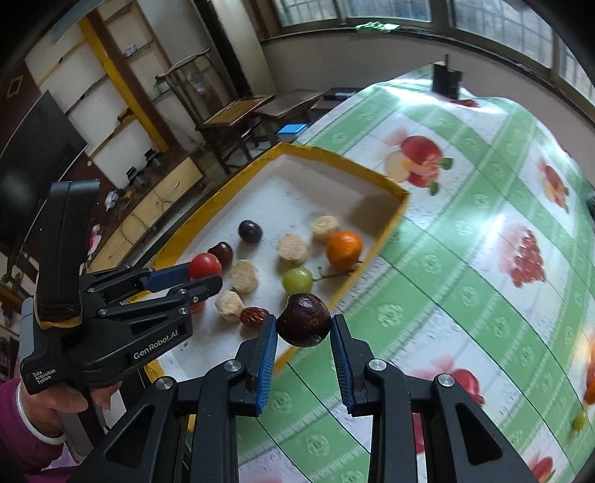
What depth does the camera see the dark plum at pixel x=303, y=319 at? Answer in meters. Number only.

0.111

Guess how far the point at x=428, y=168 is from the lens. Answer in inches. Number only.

9.2

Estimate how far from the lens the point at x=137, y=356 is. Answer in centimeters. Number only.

9.2

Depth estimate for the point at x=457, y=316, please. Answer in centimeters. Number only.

17.2

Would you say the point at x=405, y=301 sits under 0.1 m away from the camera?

no

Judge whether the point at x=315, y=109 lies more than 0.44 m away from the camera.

yes

